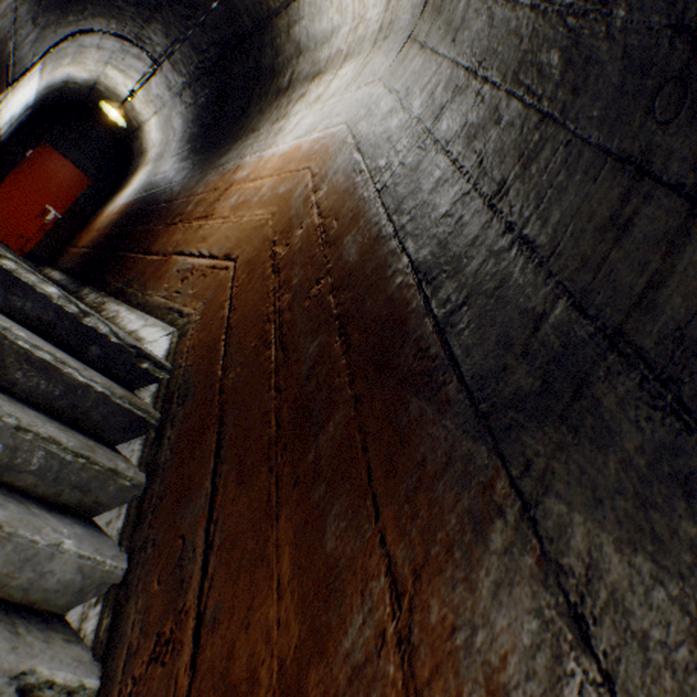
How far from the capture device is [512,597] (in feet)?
2.30

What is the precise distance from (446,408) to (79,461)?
46.7 inches

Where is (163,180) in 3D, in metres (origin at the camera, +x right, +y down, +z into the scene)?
(-2.26, -2.04, 6.20)

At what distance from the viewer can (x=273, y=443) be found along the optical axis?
1.34 meters

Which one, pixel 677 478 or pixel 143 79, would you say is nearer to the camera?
pixel 677 478

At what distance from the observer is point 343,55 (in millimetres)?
3535

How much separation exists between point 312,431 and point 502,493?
0.57 m

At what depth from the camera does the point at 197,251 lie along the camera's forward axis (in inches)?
122

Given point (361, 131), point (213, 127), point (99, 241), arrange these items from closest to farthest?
point (361, 131) → point (213, 127) → point (99, 241)

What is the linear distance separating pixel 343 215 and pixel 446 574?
1.51 metres

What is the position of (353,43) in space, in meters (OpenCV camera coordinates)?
(0.04, -2.07, 3.46)

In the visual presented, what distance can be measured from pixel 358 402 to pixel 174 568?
0.67 metres

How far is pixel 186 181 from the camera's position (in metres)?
5.00

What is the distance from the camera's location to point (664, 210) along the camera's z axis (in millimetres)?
949

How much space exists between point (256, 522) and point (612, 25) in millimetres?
1605

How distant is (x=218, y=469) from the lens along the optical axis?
144 centimetres

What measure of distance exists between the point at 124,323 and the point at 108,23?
5072 mm

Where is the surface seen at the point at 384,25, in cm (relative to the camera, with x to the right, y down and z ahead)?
(23, -202, 318)

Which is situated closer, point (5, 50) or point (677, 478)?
point (677, 478)

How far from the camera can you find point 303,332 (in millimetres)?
1608

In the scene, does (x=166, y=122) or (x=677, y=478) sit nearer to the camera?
(x=677, y=478)

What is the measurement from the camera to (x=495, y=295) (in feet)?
3.70

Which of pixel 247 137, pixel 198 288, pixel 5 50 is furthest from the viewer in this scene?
pixel 5 50
